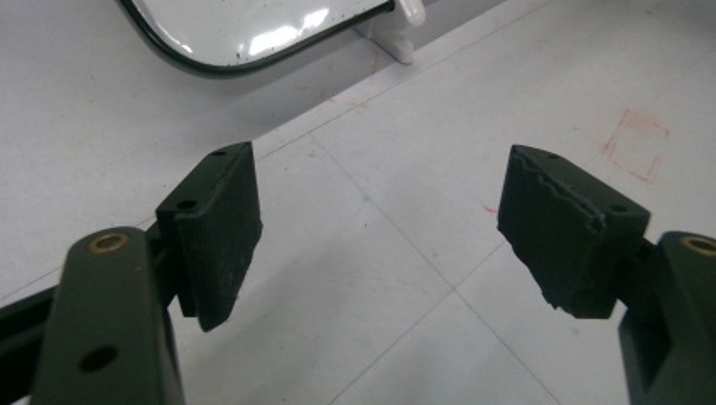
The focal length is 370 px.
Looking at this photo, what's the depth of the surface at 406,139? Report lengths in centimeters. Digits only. 17
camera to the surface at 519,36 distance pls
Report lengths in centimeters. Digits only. 22
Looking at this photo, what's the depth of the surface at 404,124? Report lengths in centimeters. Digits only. 18
